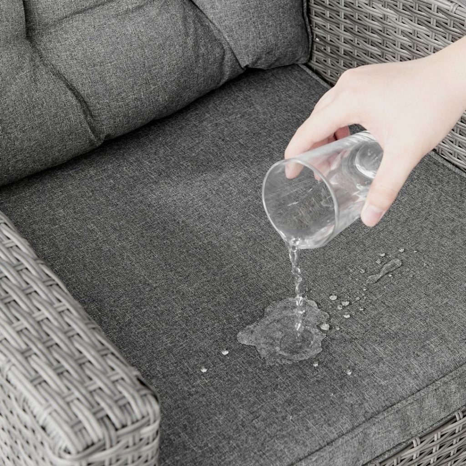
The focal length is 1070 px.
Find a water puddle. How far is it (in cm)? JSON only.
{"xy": [285, 333], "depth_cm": 97.8}
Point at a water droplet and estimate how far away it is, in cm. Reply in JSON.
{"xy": [385, 270], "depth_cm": 102.6}
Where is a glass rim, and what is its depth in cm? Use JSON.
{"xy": [322, 178], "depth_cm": 83.4}
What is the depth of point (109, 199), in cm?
110.3
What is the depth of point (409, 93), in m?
0.884
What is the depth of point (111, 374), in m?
0.768
